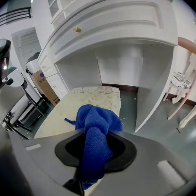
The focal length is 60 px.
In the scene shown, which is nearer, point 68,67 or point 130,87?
point 68,67

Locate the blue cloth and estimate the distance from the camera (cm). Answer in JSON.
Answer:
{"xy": [96, 130], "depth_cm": 7.0}

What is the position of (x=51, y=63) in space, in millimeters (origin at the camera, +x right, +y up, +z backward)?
(-337, 256, -317)

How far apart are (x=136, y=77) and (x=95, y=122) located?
82.5 cm

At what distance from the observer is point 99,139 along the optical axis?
0.06 m

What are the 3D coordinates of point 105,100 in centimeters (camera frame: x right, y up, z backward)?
(2.3, -0.9, -17.3)

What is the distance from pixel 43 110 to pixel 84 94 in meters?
1.14

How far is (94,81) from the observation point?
30.96 inches

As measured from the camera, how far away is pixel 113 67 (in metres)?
0.71

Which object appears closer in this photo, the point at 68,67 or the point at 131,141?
the point at 131,141

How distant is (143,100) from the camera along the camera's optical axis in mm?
405

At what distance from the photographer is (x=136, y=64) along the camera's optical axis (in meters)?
0.56

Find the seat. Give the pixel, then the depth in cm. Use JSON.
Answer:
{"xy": [89, 100], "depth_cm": 18.8}

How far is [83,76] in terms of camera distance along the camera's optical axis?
1.923 ft

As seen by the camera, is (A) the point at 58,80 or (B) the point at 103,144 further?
(A) the point at 58,80

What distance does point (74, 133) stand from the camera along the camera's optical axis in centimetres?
7.1

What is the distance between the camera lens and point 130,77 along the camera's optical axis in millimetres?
702

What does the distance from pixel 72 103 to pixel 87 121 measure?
0.14 m

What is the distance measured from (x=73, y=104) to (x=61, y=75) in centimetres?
33.8
